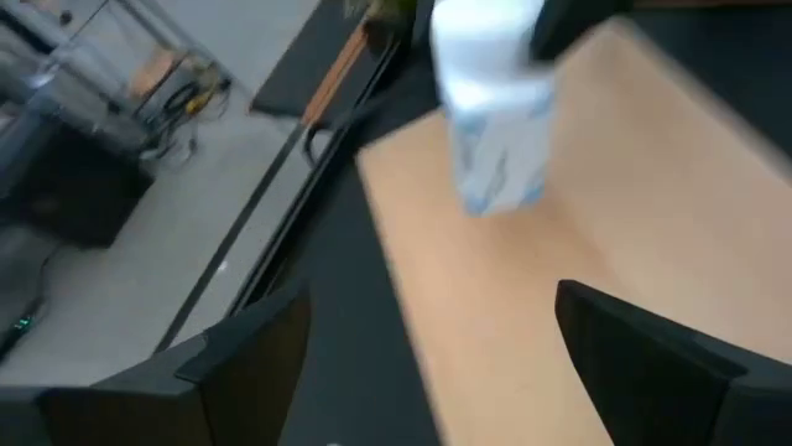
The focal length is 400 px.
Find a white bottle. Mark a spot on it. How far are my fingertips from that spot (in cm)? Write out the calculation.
Where the fingertips would meet: at (436, 296), depth ≈ 11.0 cm
White bottle: at (496, 118), depth ≈ 14.6 cm
Forward = object depth − fingertip depth = 14.6 − 11.0 = 3.6 cm
Right of the fingertips ≈ 2.6 cm
Down from the fingertips ≈ -5.8 cm
Total distance = √(forward² + right² + down²) = √(3.6² + 2.6² + (-5.8)²) = 7.3 cm
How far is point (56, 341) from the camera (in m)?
1.981
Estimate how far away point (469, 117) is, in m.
0.144
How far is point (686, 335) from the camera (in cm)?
7.0
